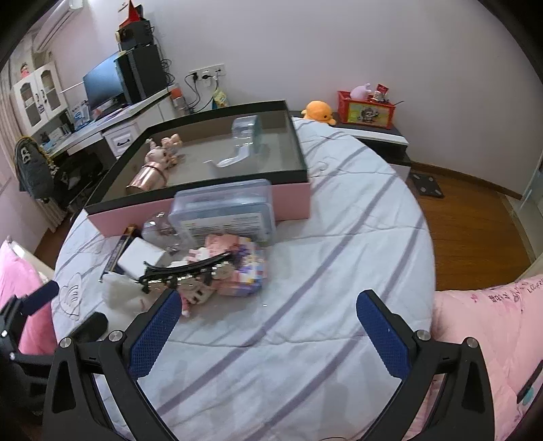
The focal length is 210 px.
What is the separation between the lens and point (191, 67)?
3.350 feet

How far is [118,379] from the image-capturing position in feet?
0.133

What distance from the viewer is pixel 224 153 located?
0.313 metres

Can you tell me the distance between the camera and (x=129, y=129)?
2.859 ft

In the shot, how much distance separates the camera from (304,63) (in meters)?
0.966

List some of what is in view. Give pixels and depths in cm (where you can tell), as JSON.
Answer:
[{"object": "clear bottle", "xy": [162, 230]}, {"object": "copper cup", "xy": [148, 176], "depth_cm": 23.1}, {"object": "monitor", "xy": [104, 83]}, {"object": "round desk", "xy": [339, 237], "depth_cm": 19.3}]

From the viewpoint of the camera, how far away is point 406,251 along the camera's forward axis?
173 mm

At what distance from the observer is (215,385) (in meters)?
0.120

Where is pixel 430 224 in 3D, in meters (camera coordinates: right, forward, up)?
(1.017, 1.020, 0.049)

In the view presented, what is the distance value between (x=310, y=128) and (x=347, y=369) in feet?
1.200

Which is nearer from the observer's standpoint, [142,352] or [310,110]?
[142,352]

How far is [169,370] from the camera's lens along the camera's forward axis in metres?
0.127

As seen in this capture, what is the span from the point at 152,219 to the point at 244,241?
0.097 m

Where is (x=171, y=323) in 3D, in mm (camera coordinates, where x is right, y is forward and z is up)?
(-50, 94, -47)

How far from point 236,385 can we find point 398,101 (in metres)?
1.620

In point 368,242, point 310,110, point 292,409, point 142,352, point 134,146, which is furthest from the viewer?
point 310,110

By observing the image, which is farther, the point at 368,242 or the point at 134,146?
the point at 134,146

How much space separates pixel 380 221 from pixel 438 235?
1205 millimetres
